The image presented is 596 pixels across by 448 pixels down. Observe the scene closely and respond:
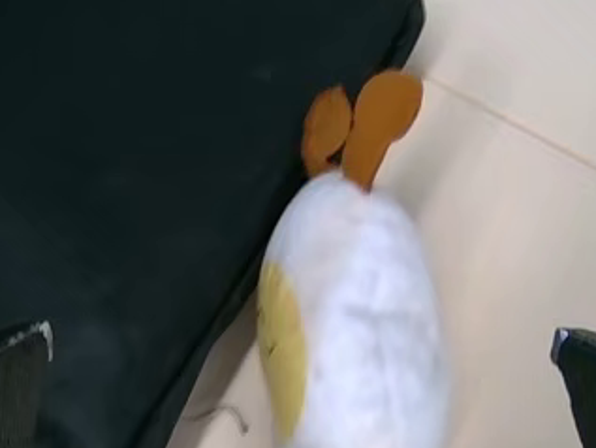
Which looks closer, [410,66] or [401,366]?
[401,366]

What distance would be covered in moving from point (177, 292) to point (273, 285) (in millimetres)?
25

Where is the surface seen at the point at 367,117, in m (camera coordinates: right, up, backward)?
(0.017, 0.027, -0.192)

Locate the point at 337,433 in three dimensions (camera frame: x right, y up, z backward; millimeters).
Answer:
(9, -48, -166)

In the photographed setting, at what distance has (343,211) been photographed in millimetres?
187

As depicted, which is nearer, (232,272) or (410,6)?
(232,272)

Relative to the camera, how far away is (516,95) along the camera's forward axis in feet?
0.919

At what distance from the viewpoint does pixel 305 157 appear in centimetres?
21.4

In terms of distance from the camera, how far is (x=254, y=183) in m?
0.208

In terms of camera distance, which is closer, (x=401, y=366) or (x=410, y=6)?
(x=401, y=366)

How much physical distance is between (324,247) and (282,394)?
37 millimetres

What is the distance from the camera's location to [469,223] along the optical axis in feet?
0.810

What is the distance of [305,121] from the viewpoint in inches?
8.55

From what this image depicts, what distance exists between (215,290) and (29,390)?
0.098 meters

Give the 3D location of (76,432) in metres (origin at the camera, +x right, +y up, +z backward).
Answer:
(-0.050, -0.047, -0.162)

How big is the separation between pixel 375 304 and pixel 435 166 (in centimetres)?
9.4

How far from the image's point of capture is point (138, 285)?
184mm

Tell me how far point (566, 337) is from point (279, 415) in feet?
0.287

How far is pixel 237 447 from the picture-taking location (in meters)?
0.202

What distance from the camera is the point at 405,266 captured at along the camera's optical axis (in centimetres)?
18.5

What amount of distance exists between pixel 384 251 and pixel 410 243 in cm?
1.2
